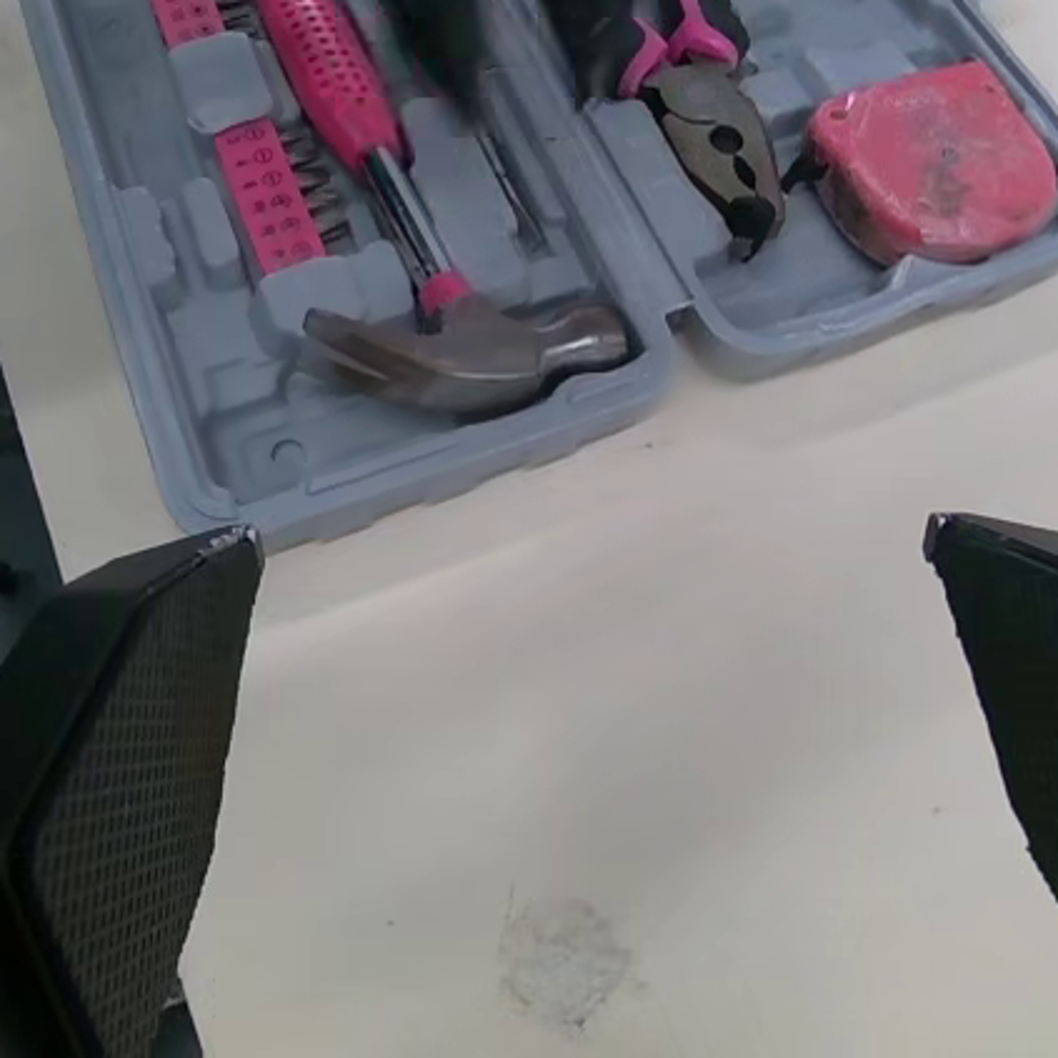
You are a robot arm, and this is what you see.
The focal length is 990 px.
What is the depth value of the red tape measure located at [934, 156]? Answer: about 25.2 cm
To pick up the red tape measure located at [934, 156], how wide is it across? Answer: about 5.9 cm
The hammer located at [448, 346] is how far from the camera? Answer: about 22.0 cm
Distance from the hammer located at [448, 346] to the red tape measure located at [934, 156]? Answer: about 13.8 cm
